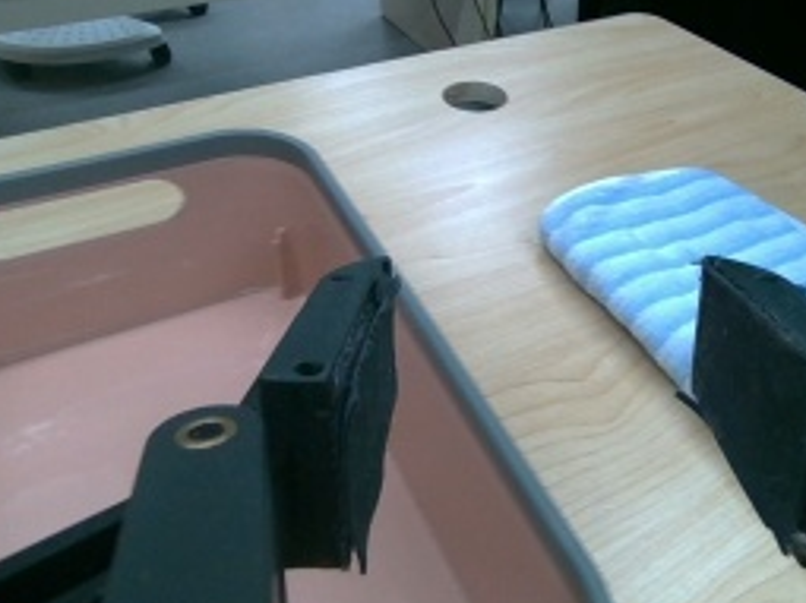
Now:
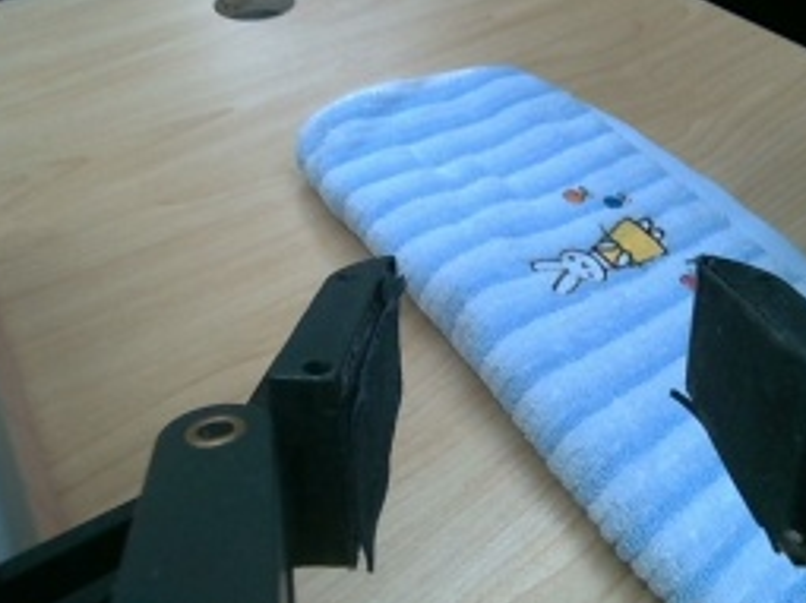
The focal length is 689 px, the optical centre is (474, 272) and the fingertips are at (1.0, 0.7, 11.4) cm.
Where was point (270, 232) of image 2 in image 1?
[520, 288]
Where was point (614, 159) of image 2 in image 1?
[801, 254]
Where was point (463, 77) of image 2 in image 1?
[669, 176]
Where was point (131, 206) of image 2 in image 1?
[409, 257]
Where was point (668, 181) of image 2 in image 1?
out of view
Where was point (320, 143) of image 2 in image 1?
[565, 222]
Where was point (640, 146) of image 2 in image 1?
out of view
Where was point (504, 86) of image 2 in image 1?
[703, 186]
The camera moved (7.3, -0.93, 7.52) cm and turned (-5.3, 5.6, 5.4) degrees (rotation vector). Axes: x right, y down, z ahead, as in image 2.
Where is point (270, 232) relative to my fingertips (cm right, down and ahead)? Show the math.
In image 1: (520, 288)
Lens distortion: small
Without the rotation = (520, 288) rotated by (5.3, -5.6, -5.4) degrees = (451, 223)
Disparity in x = 451 − 270 = 181 px
Pixels from centre = 451 − 474 = -23 px
Depth = (focal length × move right − pixels from centre × move ahead) / disparity = (689 × 7.3 − (-23) × 7.52) / 181 = (5029.7 − (-172.96)) / 181 = 5202.66 / 181 = 28.7 cm
Right of the camera = (x − centre x) × depth / focal length = (270 − 474) × 28.7 / 689 = -8.5 cm
Down from the camera = (y − centre y) × depth / focal length = (232 − 272) × 28.7 / 689 = -1.7 cm
From the fingertips = (right, down, depth) − fingertips = (-8.5, -1.7, 28.7) − (1.0, 0.7, 11.4) = (-9.5, -2.4, 17.3) cm
If I closed now, would that point be between the fingertips? no
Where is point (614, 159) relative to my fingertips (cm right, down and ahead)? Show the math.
In image 1: (801, 254)
Lens distortion: small
Without the rotation = (801, 254) rotated by (5.3, -5.6, -5.4) degrees = (718, 165)
Disparity in x = 718 − 614 = 104 px
Pixels from centre = 718 − 474 = 244 px
Depth = (focal length × move right − pixels from centre × move ahead) / disparity = (689 × 7.3 − 244 × 7.52) / 104 = (5029.7 − 1834.88) / 104 = 3194.82 / 104 = 30.7 cm
Right of the camera = (x − centre x) × depth / focal length = (614 − 474) × 30.7 / 689 = 6.2 cm
Down from the camera = (y − centre y) × depth / focal length = (159 − 272) × 30.7 / 689 = -5.0 cm
From the fingertips = (right, down, depth) − fingertips = (6.2, -5.0, 30.7) − (1.0, 0.7, 11.4) = (5.2, -5.7, 19.3) cm
If I closed now, would that point be between the fingertips? no
